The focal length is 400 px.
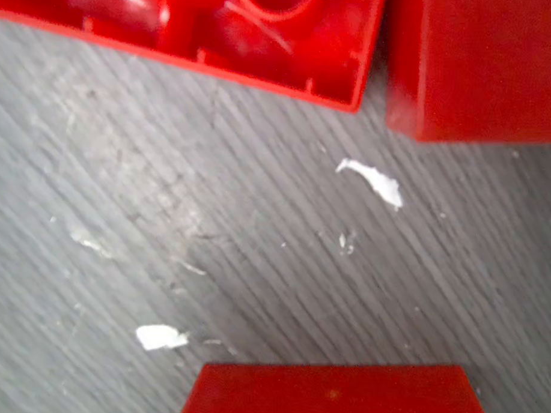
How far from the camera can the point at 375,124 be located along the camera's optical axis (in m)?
0.082

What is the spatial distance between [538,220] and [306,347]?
6.0cm

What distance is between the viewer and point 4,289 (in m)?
0.102

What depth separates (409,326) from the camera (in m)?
0.091

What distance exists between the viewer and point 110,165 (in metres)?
0.092

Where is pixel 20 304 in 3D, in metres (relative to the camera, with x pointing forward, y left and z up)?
(0.102, 0.056, -0.021)

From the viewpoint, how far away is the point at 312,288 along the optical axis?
0.301 feet

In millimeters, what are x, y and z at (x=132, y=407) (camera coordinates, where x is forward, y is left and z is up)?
(105, 34, -46)

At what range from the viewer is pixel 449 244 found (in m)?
0.085

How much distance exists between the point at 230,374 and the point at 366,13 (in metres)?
0.077

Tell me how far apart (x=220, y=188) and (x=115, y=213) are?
0.076ft

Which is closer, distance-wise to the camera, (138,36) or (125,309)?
(138,36)

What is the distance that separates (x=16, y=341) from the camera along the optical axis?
0.105 meters

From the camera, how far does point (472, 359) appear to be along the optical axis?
0.296 ft

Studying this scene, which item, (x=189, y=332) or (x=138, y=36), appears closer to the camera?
(x=138, y=36)

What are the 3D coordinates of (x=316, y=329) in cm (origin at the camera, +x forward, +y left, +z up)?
(9.4, -1.0, -2.7)

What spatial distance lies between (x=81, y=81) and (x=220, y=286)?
0.157 feet

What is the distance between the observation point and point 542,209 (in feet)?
0.262

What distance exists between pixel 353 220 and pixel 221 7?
45 millimetres

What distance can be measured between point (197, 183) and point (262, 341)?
37mm
